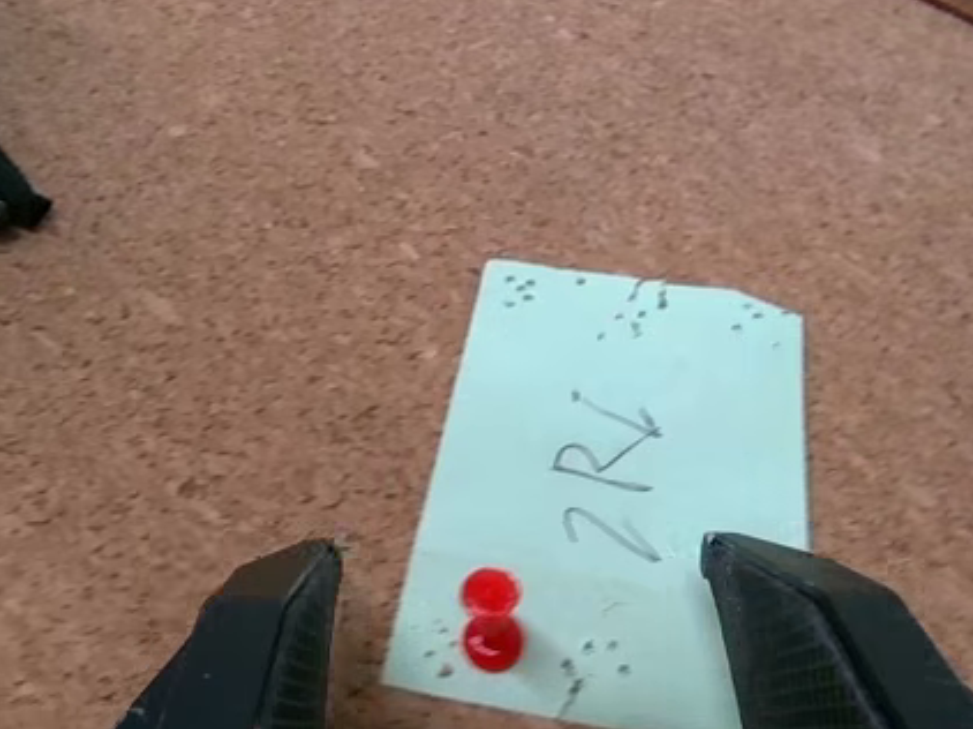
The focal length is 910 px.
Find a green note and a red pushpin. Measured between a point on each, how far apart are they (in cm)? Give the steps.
Green note: at (632, 494), depth ≈ 12.4 cm
Red pushpin: at (492, 644), depth ≈ 11.0 cm
Offset in the image plane ≈ 2.7 cm
Depth offset = 12.4 - 11.0 = 1.4 cm
Distance = sqrt(offset in the image plane^2 + depth offset^2) = sqrt(2.7^2 + 1.4^2) = 3.0 cm
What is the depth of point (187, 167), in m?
0.161
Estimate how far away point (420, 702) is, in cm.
10.6
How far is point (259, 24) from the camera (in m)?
0.189
